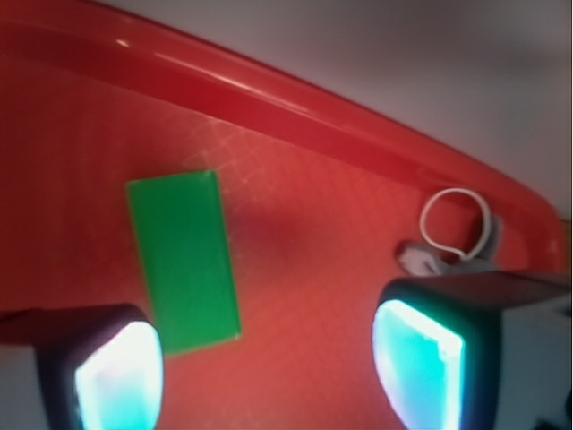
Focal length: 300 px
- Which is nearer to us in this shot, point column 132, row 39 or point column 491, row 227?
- Point column 132, row 39.
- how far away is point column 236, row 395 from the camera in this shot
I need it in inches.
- 5.1 inches.
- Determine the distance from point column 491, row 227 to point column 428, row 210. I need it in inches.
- 1.2 inches.
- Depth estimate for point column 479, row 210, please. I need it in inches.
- 5.6 inches.
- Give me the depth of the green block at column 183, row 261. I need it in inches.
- 4.1 inches.
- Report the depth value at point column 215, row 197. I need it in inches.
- 4.2 inches.
